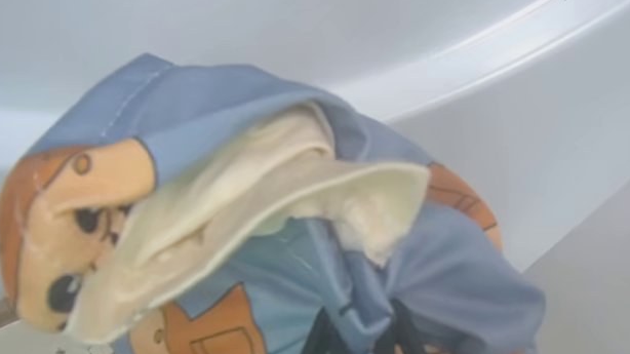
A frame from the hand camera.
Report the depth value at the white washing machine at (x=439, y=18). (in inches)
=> The depth is 7.8 inches.
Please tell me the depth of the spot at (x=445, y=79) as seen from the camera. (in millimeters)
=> About 210 millimeters.
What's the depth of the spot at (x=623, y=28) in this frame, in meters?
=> 0.192 meters, roughly.
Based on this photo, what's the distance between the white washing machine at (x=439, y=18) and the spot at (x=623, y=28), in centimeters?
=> I get 7.2 centimeters.
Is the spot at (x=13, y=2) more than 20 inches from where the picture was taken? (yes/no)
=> No
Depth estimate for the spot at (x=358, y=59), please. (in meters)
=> Around 0.206 meters.
